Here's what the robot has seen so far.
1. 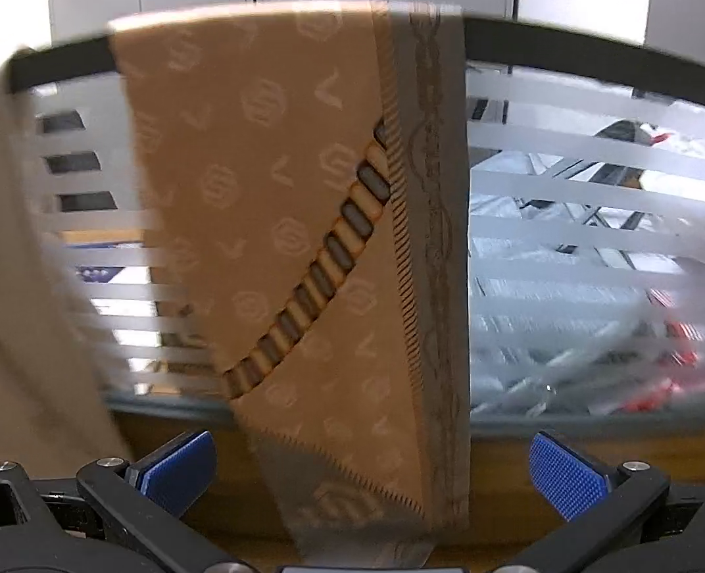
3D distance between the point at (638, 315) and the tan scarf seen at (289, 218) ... 17.7 cm
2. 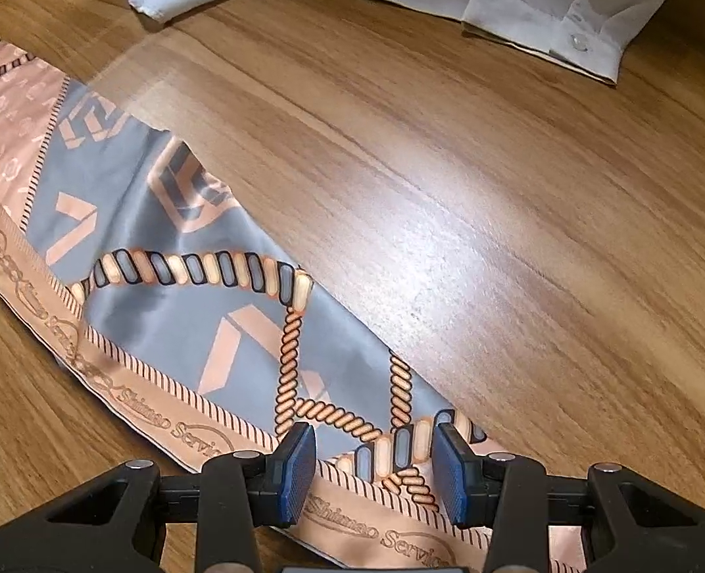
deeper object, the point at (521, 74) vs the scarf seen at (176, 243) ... the point at (521, 74)
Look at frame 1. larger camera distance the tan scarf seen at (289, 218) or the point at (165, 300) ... the point at (165, 300)
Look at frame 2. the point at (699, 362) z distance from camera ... 18.0 cm
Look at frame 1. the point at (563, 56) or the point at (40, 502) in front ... the point at (40, 502)
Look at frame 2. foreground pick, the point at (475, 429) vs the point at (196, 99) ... the point at (475, 429)
